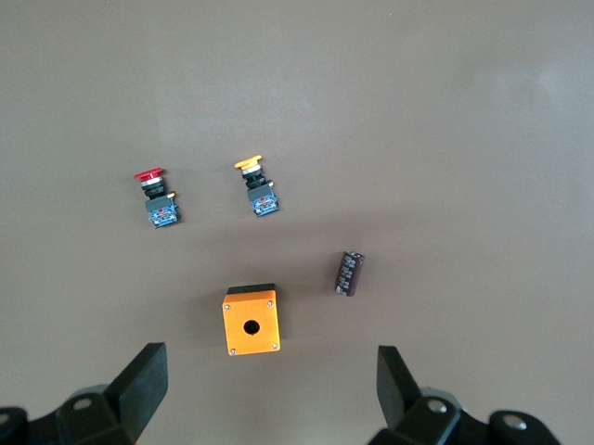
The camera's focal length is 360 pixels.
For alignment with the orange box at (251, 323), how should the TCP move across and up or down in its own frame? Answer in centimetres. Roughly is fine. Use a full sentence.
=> In the gripper's frame, pointing the fingers straight at the orange box at (251, 323) calls for a shift of 5 centimeters left and 12 centimeters down.
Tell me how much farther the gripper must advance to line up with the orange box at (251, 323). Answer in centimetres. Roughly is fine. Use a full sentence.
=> The approach depth from the fingertips to the orange box at (251, 323) is about 33 centimeters.
